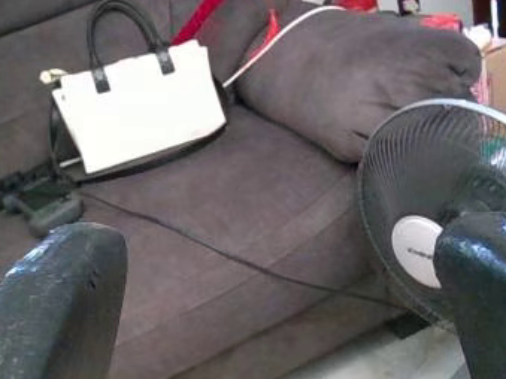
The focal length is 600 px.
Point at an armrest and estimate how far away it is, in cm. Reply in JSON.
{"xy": [347, 69], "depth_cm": 97.6}
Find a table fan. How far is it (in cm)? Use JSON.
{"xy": [442, 160], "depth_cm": 75.1}
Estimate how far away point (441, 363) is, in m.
1.054
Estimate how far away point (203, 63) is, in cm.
116.0
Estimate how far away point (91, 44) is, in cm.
121.6
